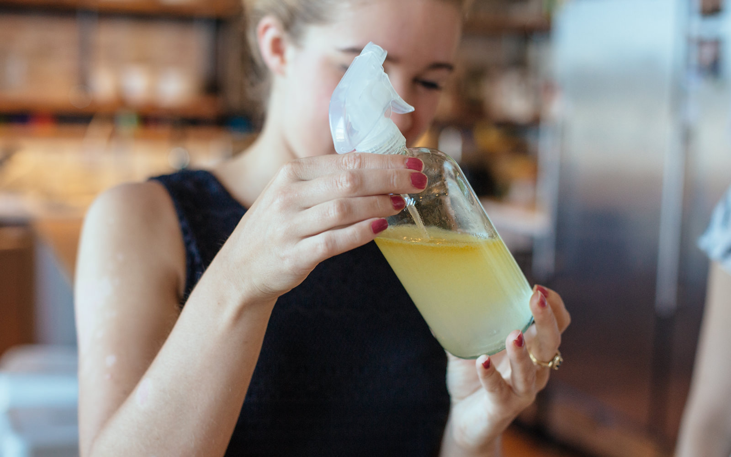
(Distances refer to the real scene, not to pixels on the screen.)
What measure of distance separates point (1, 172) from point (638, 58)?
3.51m

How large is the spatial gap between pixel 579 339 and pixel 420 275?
257 centimetres

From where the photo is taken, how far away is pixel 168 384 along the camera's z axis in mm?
658

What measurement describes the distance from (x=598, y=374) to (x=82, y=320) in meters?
2.60

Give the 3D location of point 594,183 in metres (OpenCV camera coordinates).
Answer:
(1.03, -0.20, 3.02)

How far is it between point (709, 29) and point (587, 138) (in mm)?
720

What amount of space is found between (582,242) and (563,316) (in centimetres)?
247

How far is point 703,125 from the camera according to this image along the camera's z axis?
2486 millimetres

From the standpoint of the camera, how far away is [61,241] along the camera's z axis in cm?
224

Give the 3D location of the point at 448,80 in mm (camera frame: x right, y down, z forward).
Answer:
(119, -212, 962)

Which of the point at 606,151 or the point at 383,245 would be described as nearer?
the point at 383,245

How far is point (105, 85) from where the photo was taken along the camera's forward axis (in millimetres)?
4113

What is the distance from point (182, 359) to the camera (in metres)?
0.65

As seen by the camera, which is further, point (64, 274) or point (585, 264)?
point (585, 264)

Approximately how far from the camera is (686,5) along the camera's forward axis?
2561 millimetres

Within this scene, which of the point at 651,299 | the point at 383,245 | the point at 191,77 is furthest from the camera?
the point at 191,77

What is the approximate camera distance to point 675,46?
2617mm

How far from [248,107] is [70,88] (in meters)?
1.11

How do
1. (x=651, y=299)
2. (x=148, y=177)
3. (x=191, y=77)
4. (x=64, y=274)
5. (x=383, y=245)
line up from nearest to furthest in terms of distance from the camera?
1. (x=383, y=245)
2. (x=148, y=177)
3. (x=64, y=274)
4. (x=651, y=299)
5. (x=191, y=77)

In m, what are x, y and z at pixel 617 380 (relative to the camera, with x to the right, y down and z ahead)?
(1.08, 0.65, 2.87)

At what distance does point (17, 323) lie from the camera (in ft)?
8.98

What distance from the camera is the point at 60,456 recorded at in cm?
136
